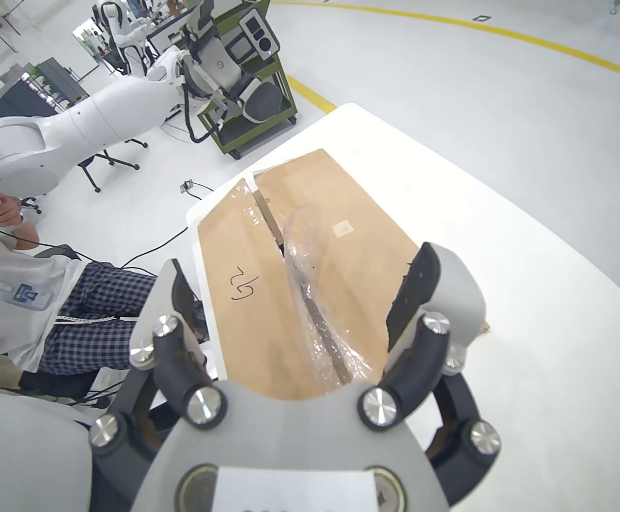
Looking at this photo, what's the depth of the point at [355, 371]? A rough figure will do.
Depth: 0.2 m.
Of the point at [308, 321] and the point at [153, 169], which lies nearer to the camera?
The point at [308, 321] is closest.
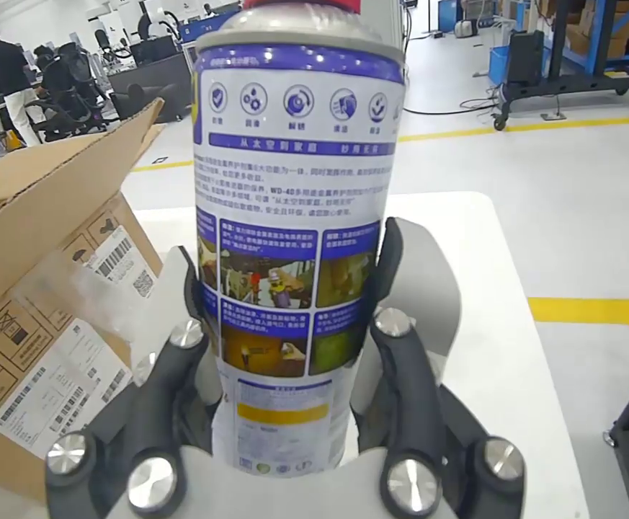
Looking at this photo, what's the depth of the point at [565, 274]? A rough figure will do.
Depth: 1.2 m.
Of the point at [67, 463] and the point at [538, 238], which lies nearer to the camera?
The point at [67, 463] is closest.
